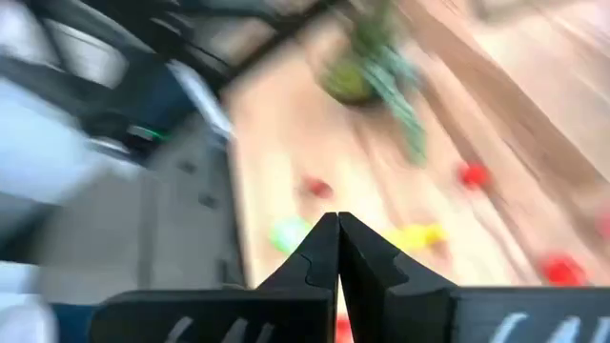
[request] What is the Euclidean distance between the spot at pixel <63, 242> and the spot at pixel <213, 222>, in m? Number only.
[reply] 2.10
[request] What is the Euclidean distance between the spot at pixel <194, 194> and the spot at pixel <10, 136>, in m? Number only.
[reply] 1.84
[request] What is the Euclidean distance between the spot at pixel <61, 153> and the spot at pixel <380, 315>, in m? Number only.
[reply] 3.50
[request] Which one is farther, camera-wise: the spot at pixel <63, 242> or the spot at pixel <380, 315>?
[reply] spot at pixel <63, 242>
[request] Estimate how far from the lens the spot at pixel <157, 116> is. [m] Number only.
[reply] 0.70
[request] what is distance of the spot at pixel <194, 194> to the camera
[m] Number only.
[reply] 1.92
